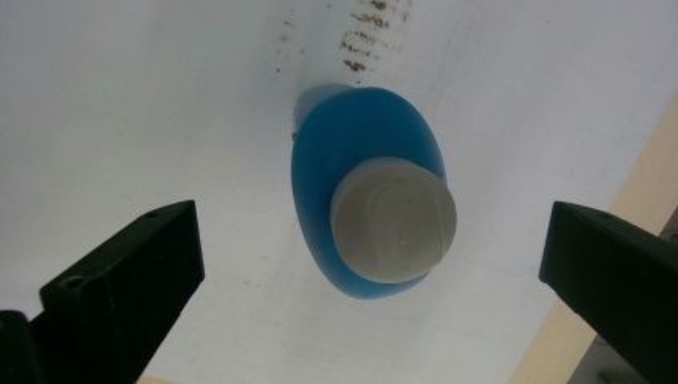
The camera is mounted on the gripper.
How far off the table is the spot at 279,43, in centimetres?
About 0.0 centimeters
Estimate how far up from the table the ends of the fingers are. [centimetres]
About 16.3 centimeters
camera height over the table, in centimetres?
About 26.7 centimeters
